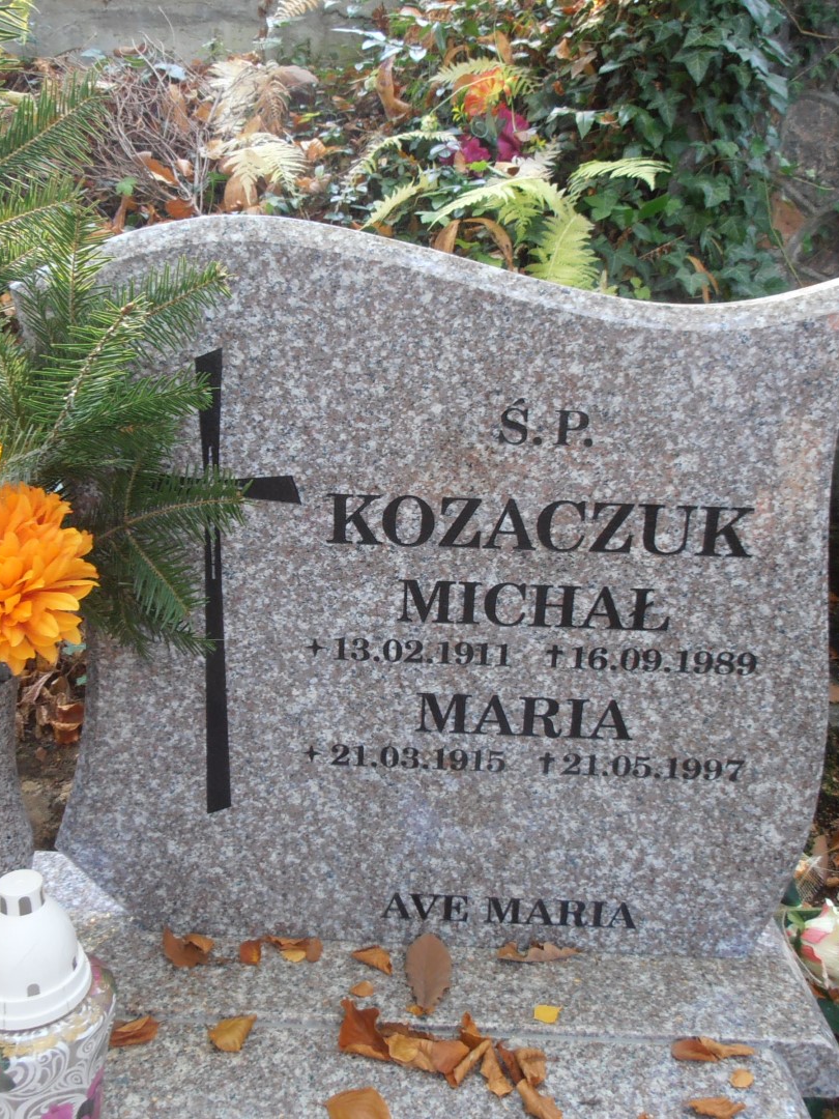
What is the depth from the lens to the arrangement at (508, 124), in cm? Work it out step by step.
Opposite edges: (498, 64), (498, 160)
Real span across the line of sight ≈ 16.4 cm
Span in the image = 160 - 64 = 96 px
Focal length ≈ 1030 px
Distance from the camera = focal length · real span / span in the image = 1030 · 16.4 / 96 = 176.0 cm
